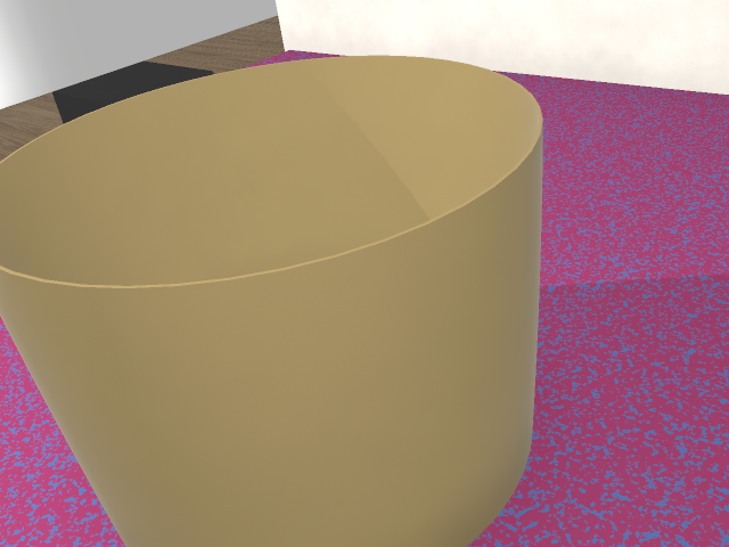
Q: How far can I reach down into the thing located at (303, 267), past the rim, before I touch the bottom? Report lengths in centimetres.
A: 13.9 centimeters.
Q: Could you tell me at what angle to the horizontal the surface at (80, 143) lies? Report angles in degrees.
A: 89 degrees.
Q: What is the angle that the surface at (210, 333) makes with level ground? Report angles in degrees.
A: 89 degrees.
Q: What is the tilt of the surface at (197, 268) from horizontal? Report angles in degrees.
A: 87 degrees.
